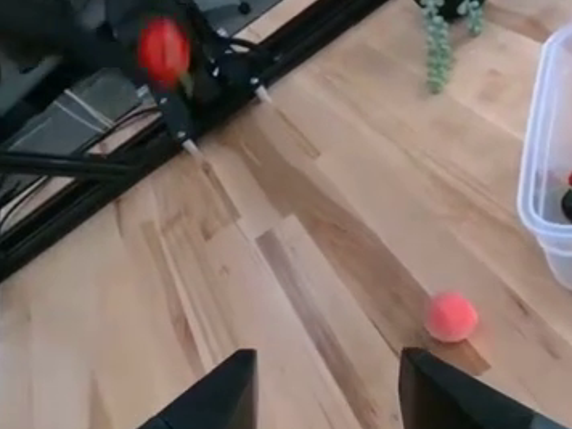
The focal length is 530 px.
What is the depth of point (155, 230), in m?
0.577
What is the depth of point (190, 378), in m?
0.429
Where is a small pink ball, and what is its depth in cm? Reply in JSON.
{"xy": [453, 317], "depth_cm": 33.0}
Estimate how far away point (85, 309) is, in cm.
55.3
